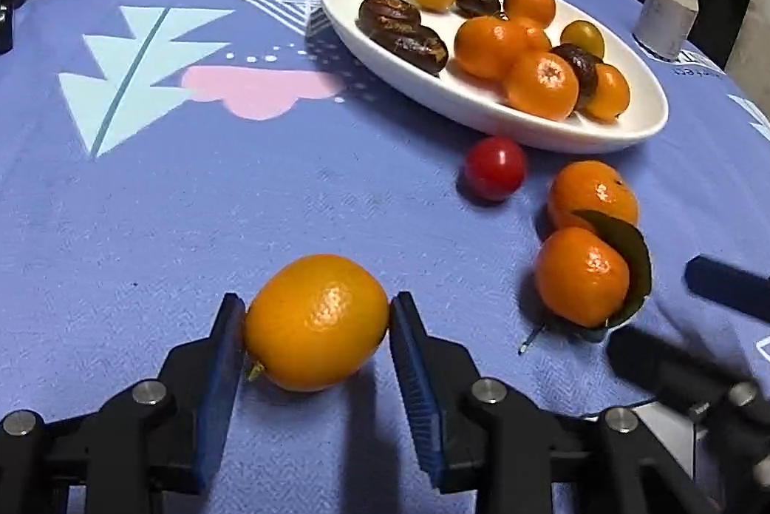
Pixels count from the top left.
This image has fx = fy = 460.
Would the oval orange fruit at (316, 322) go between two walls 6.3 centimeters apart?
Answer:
Yes.
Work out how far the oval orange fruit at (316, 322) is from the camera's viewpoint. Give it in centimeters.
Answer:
Approximately 10.9 centimeters.
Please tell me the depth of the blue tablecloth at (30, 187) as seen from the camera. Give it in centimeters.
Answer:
Approximately 17.5 centimeters.
